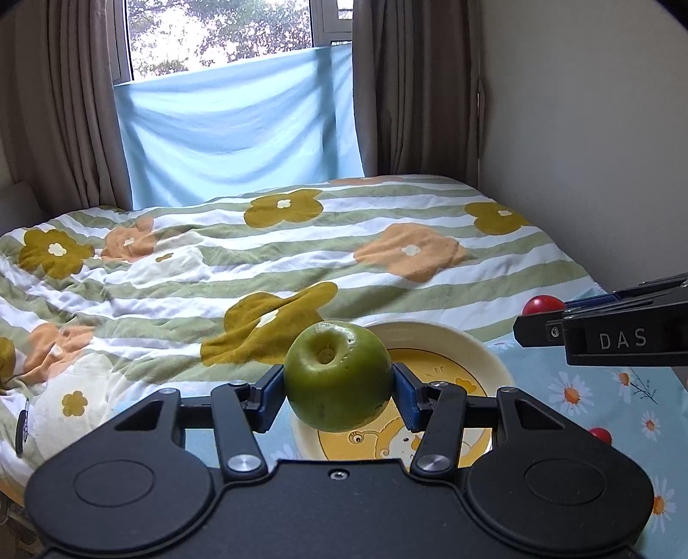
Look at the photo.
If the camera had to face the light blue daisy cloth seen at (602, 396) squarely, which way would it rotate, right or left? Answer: Right.
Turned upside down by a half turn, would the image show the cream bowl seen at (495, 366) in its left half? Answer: Yes.
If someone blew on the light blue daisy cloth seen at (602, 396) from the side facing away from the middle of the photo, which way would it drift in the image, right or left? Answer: Left.
